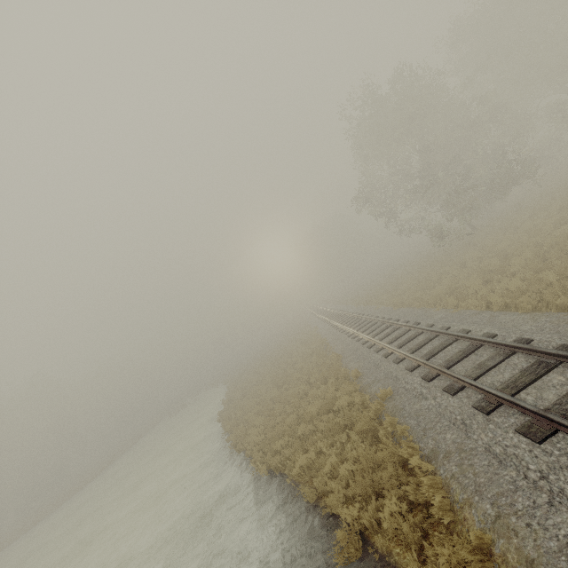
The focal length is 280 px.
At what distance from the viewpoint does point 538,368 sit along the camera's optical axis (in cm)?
615

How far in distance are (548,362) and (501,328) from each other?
110 inches

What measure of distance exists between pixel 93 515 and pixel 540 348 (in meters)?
31.7

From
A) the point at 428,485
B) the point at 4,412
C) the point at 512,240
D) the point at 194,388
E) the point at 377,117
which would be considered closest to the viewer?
the point at 428,485

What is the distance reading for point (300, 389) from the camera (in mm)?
15992

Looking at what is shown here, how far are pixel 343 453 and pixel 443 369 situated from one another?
152 inches

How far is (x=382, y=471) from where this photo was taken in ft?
22.7

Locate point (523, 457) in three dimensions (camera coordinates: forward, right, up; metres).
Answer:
(4.71, 3.97, -2.88)

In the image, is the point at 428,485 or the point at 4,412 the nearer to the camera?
the point at 428,485

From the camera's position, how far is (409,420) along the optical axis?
299 inches

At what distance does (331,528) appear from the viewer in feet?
22.0

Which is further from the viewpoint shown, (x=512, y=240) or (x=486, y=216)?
(x=486, y=216)

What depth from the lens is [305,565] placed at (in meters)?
6.30

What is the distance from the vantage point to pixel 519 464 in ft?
15.4

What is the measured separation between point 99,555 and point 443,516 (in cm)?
1845

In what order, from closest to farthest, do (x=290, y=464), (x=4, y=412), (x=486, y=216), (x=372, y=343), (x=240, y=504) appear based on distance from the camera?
(x=290, y=464)
(x=240, y=504)
(x=372, y=343)
(x=486, y=216)
(x=4, y=412)

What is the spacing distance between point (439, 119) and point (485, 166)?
666 cm

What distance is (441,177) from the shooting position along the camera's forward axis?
75.8 ft

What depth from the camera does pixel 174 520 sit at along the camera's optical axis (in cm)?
1269

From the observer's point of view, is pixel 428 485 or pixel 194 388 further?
pixel 194 388
